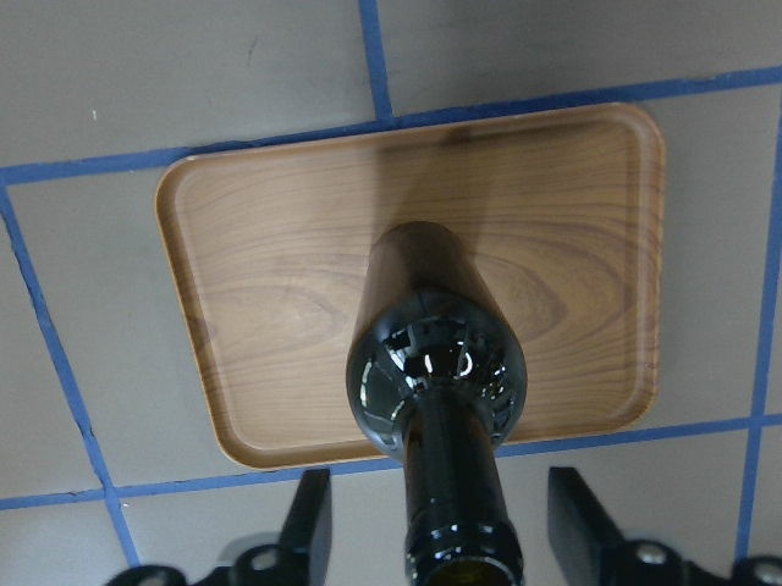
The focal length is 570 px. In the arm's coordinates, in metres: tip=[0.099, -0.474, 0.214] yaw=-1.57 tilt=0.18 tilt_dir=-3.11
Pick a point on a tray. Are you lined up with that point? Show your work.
Tray: pixel (550, 195)
Where the gripper would land: (438, 498)
Offset right in the picture ≈ 0.087 m
Offset up in the picture ≈ 0.056 m
Picture right, in the arm's axes = (cos(yaw), sin(yaw)) = (cos(-1.57), sin(-1.57)) = (0.001, -1.000)
Picture up, in the arm's axes = (-sin(yaw), cos(yaw)) = (1.000, 0.001)
Move = offset right × picture right + offset up × picture up = 0.087 × (0.001, -1.000) + 0.056 × (1.000, 0.001) = (0.056, -0.087) m
Goal = tip + move = (0.099, -0.474) + (0.056, -0.087) = (0.155, -0.561) m
Length of the move = √(0.056² + (-0.087)²) = 0.103 m
Lined up (within 0.02 m)? 0.103 ≥ 0.02, so no
